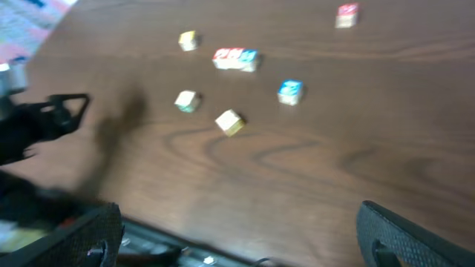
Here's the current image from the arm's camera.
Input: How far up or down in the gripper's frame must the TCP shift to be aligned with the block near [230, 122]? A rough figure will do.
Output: Down: 9 centimetres.
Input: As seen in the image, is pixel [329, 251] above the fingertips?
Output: No.
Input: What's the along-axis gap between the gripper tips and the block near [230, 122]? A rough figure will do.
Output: 33 centimetres.
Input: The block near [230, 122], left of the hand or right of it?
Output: Left.
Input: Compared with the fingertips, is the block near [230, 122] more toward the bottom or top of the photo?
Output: Top.
